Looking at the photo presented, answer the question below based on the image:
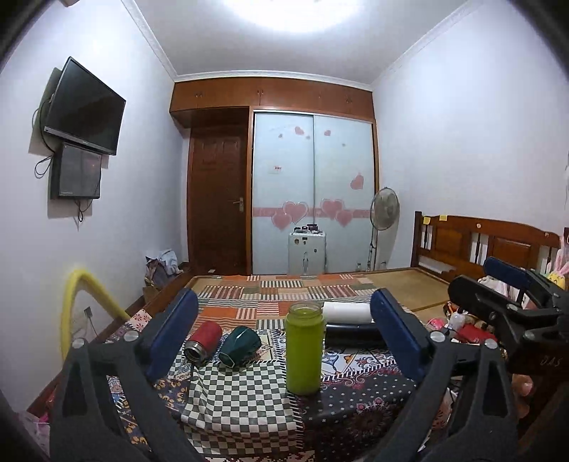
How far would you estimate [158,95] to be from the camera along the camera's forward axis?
1705 millimetres

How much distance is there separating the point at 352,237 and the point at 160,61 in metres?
3.018

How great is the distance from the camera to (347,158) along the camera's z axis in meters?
2.424

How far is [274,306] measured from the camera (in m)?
1.118

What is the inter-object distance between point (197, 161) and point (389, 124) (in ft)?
8.386

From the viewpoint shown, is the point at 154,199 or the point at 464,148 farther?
the point at 154,199

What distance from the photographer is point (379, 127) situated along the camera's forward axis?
2303 millimetres

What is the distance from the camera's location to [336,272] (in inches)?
100.24

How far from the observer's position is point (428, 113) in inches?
55.33

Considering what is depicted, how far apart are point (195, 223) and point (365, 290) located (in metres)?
2.465

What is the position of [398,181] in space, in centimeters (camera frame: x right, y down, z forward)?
(120.8, -50.7, 206.0)

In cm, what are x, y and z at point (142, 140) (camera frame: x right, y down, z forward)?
(-133.3, -83.2, 160.1)

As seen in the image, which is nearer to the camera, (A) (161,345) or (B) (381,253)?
(A) (161,345)

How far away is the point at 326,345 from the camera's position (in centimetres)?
48.0

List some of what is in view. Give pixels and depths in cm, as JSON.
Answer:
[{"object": "wardrobe", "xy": [313, 192], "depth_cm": 243.8}, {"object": "patchwork bed", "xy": [284, 295], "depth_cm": 126.6}]

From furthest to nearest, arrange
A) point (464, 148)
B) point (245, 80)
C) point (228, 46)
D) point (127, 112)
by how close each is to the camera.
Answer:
point (245, 80)
point (228, 46)
point (127, 112)
point (464, 148)

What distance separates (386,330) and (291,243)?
2.016 metres

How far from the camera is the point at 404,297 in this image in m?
1.150
